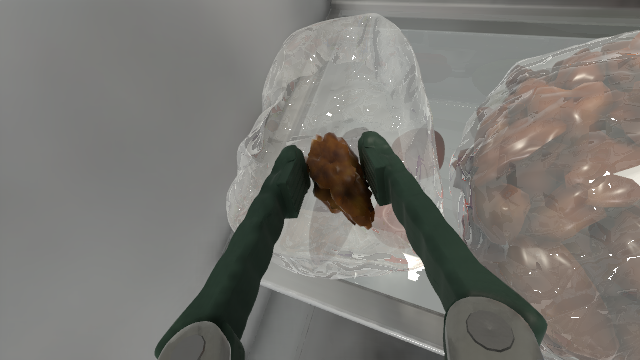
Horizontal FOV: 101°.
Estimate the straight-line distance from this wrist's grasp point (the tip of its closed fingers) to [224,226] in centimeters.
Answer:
10.8

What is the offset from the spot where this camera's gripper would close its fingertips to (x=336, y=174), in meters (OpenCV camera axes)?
(0.001, 0.009, -0.016)

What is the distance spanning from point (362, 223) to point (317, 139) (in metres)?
0.066

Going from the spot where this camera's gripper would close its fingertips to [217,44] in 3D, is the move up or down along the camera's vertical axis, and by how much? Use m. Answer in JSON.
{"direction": "up", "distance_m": 0.073}

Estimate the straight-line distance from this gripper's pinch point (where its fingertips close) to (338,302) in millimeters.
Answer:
99

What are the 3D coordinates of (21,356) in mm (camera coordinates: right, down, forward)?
(-120, 71, 108)

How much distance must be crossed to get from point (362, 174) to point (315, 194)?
0.033m

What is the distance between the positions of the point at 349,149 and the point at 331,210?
42 mm

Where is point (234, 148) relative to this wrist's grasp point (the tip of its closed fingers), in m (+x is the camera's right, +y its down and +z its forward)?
(-0.075, -0.012, 0.031)

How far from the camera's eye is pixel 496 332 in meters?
0.060

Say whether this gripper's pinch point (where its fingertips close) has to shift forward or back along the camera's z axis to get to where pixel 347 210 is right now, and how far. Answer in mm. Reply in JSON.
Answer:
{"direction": "back", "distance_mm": 24}

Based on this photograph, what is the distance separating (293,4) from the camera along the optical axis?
0.241m

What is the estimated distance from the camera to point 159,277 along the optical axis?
0.165m

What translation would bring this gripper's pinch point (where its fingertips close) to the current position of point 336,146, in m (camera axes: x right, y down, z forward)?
(0.002, -0.009, -0.006)

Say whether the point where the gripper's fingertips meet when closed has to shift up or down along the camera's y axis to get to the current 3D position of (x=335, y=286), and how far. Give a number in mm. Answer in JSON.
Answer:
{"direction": "down", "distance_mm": 89}

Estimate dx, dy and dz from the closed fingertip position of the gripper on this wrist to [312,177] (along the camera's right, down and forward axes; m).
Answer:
(-0.013, 0.010, -0.012)

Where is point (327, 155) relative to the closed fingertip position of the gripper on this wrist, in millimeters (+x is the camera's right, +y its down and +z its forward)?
(-4, -4, -6)

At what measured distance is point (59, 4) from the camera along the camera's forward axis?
0.312 feet

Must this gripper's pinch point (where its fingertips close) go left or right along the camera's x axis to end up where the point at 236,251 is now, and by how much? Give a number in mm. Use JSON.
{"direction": "left", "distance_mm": 42}

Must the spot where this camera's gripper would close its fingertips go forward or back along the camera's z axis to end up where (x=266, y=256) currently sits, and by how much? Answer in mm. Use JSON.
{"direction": "back", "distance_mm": 56}
